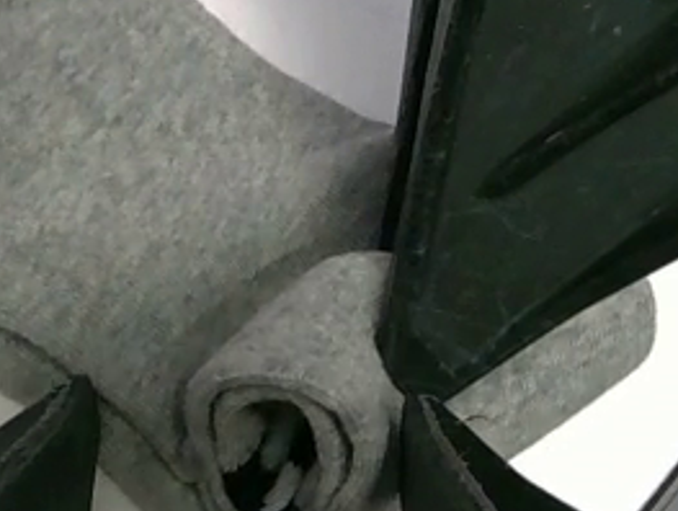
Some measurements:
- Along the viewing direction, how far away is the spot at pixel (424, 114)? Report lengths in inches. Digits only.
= 5.7
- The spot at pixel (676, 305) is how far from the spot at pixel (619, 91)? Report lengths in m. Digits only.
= 0.143
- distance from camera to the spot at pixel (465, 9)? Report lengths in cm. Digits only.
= 13.5
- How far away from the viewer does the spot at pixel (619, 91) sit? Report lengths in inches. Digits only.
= 5.5
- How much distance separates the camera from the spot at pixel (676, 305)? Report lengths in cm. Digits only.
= 26.9
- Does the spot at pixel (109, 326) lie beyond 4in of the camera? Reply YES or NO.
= YES.
